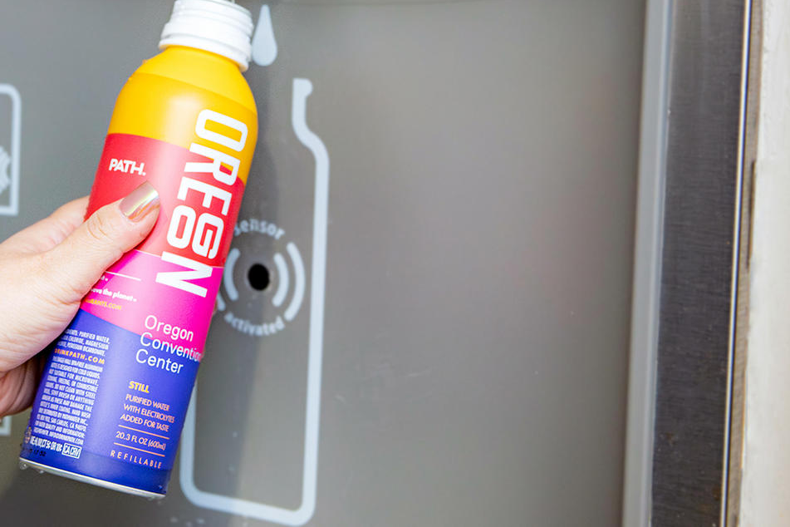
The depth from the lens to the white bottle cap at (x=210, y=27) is 54.0 centimetres.
